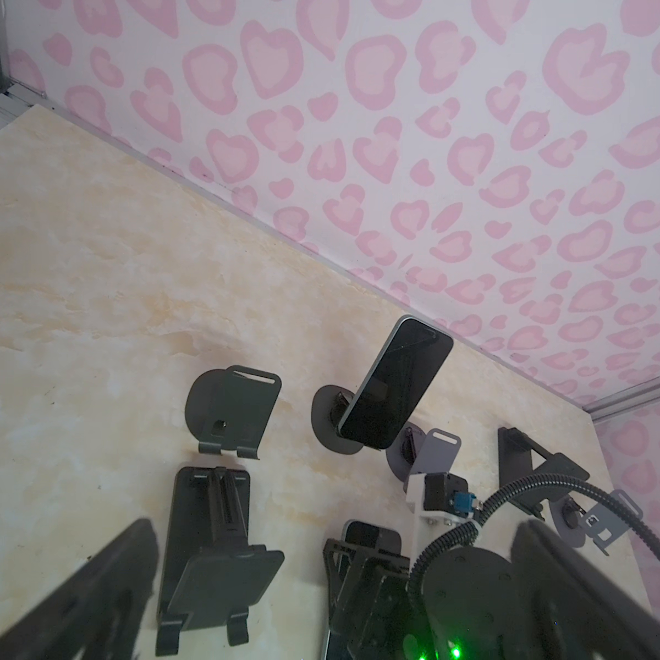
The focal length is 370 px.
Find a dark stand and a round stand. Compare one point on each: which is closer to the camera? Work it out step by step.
Dark stand: pixel (232, 397), depth ≈ 34.3 cm
Round stand: pixel (324, 400), depth ≈ 47.1 cm
Compare the depths: 34.3 < 47.1
Answer: dark stand
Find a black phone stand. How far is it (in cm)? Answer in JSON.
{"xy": [218, 573], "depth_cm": 25.9}
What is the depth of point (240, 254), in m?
0.515
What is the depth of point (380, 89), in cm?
44.0
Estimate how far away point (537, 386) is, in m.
0.762
